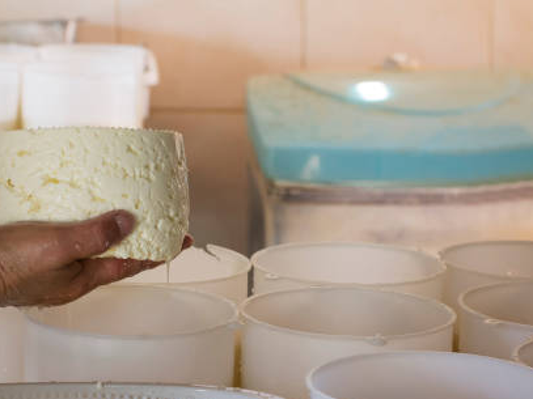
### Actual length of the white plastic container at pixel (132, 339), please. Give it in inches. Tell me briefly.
That's around 6.3 inches.

